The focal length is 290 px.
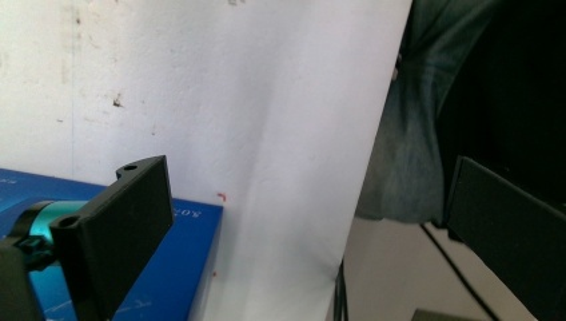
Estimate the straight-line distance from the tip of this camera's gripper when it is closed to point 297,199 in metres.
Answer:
0.205

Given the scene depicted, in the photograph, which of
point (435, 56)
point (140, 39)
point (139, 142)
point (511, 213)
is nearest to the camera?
point (511, 213)

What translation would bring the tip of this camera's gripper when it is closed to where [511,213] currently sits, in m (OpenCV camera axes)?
(0.049, 0.012, -0.037)

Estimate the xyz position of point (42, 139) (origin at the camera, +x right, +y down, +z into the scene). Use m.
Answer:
(-0.235, -0.020, 0.280)

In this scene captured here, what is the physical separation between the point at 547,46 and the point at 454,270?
1.072 m

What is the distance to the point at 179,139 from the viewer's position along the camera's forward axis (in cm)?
28.9

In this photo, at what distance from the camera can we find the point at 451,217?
98 millimetres

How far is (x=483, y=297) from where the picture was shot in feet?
3.796

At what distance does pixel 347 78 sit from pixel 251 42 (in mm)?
98

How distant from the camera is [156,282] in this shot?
0.183 meters

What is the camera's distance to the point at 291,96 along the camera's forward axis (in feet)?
0.934

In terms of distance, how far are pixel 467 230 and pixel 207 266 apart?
7.60 inches

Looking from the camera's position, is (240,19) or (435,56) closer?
(240,19)

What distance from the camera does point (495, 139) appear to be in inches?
12.50

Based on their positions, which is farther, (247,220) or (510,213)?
(247,220)

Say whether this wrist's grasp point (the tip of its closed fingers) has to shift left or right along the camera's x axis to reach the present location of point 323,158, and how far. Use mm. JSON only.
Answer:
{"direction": "right", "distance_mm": 32}

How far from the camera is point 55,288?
0.162 m

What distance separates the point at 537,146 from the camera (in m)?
0.288

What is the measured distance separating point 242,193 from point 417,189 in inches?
9.19

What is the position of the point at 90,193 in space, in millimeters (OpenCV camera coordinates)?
(-183, 31, 273)

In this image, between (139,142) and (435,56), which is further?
(435,56)

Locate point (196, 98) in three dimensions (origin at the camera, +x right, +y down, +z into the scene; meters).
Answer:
(-0.083, -0.060, 0.279)

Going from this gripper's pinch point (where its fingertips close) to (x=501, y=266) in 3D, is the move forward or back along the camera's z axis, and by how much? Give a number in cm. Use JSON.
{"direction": "back", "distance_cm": 3.4}

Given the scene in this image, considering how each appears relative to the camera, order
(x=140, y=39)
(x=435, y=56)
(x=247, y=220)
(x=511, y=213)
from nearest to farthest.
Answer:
(x=511, y=213), (x=140, y=39), (x=247, y=220), (x=435, y=56)

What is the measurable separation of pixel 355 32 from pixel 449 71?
6.44 inches

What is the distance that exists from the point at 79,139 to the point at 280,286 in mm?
266

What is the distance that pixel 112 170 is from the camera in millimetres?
292
